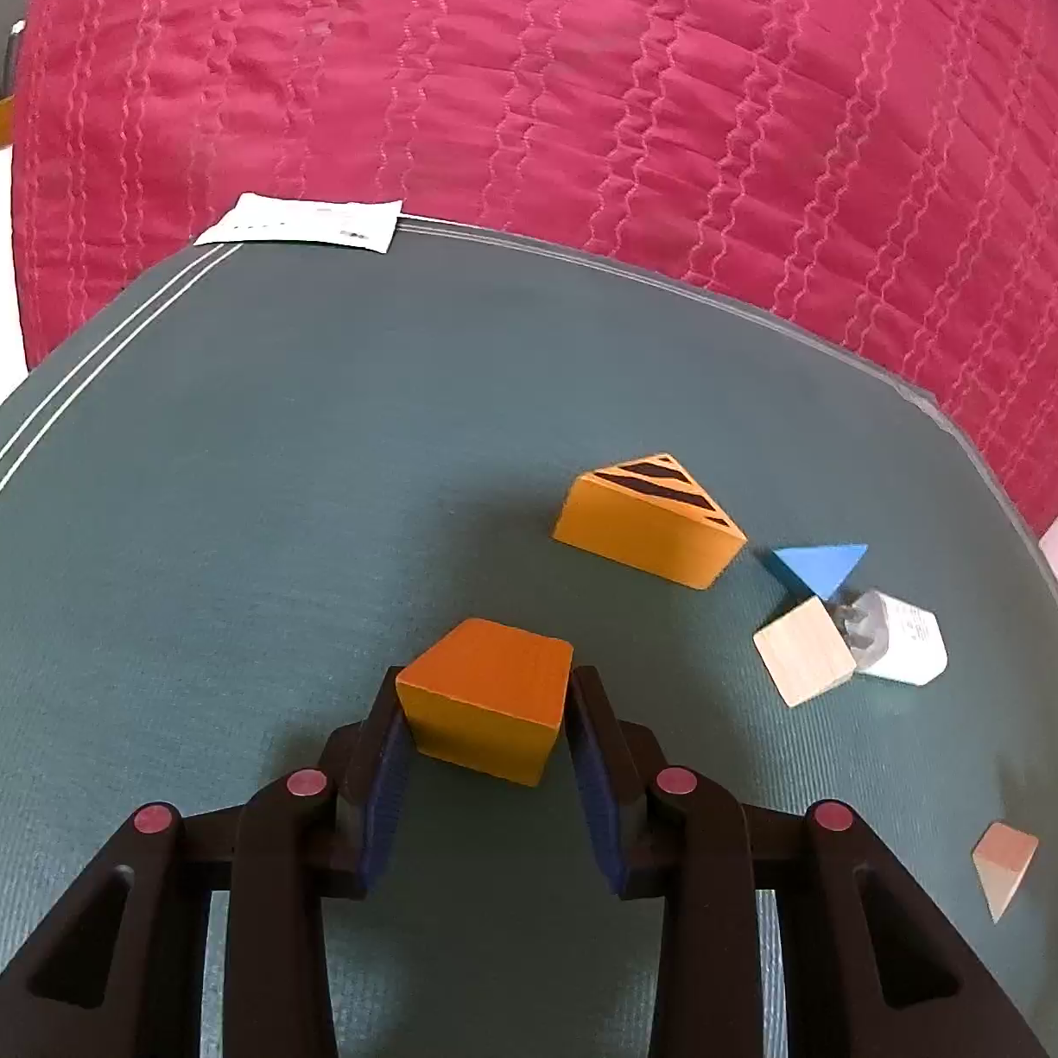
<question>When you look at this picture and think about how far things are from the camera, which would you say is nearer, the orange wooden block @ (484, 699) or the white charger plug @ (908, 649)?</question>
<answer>The orange wooden block is closer to the camera.</answer>
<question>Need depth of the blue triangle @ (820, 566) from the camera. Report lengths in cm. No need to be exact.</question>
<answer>Maybe 17 cm.</answer>
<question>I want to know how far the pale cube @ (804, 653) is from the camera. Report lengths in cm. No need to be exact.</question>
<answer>Estimated at 16 cm.</answer>
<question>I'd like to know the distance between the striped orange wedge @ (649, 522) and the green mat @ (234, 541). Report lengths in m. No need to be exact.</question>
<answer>I get 0.13 m.</answer>
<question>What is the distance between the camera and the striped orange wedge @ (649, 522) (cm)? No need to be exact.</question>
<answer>17 cm or so.</answer>
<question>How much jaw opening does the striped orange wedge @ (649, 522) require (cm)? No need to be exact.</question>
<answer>Maybe 4 cm.</answer>
